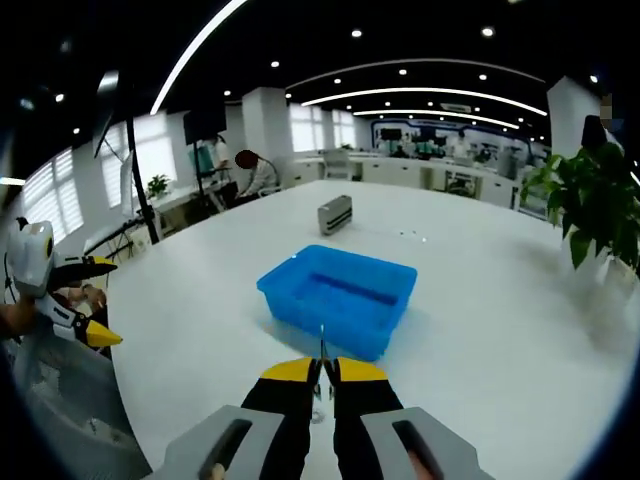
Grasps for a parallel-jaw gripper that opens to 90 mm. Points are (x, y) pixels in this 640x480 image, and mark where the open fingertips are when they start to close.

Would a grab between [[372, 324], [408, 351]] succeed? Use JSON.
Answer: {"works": true}

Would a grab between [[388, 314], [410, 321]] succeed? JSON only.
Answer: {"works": true}

